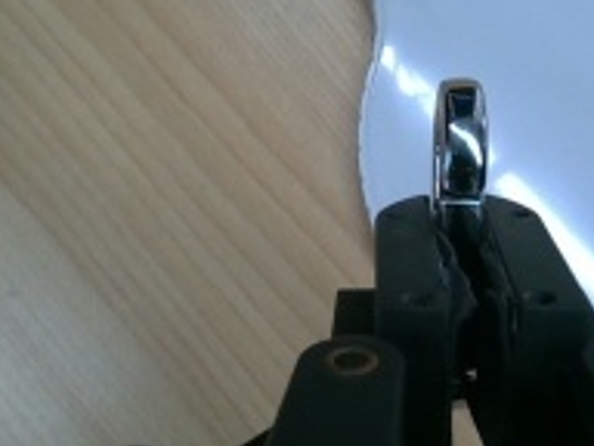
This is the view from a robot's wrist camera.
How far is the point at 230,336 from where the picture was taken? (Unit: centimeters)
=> 22.6 centimeters
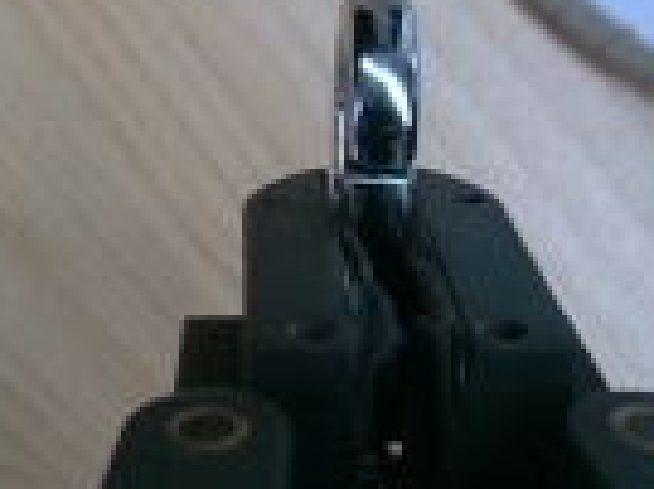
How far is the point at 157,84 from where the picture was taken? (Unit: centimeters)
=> 19.0 centimeters
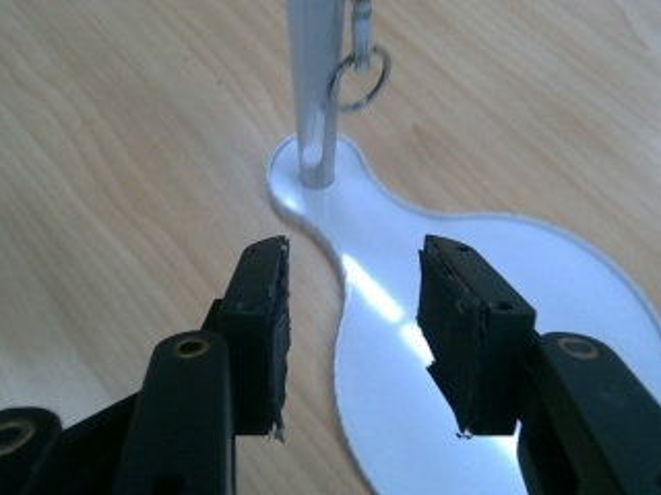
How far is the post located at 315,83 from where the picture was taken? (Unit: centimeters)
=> 17.9 centimeters
